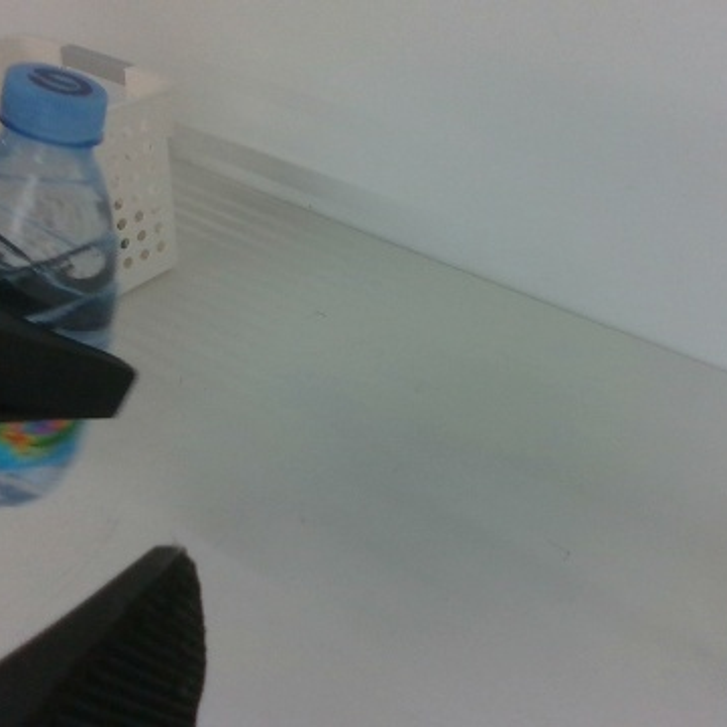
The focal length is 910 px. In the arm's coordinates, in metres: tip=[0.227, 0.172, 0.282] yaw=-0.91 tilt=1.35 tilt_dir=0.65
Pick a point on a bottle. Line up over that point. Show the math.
Bottle: at (23, 239)
Spot straight below the gripper: below the picture
Offset right in the picture ≈ -0.132 m
Offset up in the picture ≈ 0.177 m
Picture right, in the arm's axes = (cos(yaw), sin(yaw)) = (cos(-0.91), sin(-0.91)) = (0.614, -0.790)
Picture up, in the arm's axes = (-sin(yaw), cos(yaw)) = (0.790, 0.614)
Move = offset right · picture right + offset up · picture up = -0.132 · (0.614, -0.790) + 0.177 · (0.790, 0.614) = (0.059, 0.213) m
Target = tip + move = (0.227, 0.172) + (0.059, 0.213) = (0.286, 0.385) m
Length of the move = √(0.059² + 0.213²) = 0.221 m
Already lined up (within 0.02 m)? 0.221 ≥ 0.02, so no
